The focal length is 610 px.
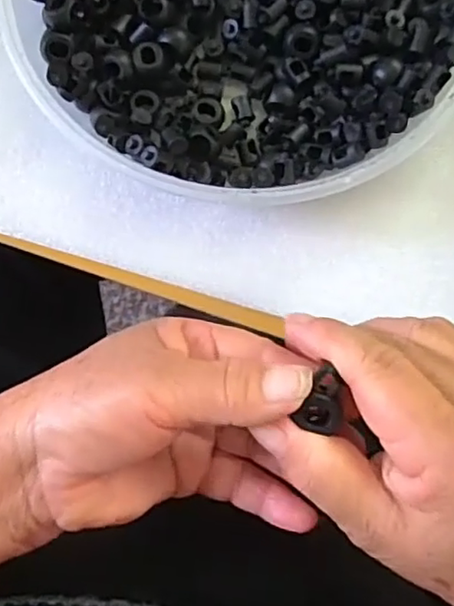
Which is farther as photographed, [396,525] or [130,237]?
[130,237]

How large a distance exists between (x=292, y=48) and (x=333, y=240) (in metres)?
0.096

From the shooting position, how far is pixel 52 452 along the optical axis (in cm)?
21.2

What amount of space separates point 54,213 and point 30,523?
14.0cm

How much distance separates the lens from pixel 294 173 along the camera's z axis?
0.908 feet

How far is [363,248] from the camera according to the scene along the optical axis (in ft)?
0.984

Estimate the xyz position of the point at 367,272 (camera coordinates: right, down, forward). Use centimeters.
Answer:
(6.8, -1.6, 29.8)

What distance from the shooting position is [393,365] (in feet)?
0.676

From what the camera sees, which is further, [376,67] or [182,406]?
[376,67]

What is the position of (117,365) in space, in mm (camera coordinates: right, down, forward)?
(-39, 21, 217)

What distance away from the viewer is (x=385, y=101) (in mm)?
272

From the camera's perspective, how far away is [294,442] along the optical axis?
0.699 feet

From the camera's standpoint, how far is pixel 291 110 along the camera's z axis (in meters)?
0.292

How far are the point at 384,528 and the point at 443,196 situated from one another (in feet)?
0.536

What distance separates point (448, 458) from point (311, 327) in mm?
60

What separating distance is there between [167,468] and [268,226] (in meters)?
0.121

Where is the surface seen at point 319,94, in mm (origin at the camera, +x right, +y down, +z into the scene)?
(44, -99, 284)

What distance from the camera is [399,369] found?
0.669 ft

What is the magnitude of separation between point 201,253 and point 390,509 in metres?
0.139

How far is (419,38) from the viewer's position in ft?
0.931

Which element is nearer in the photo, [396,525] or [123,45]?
[396,525]
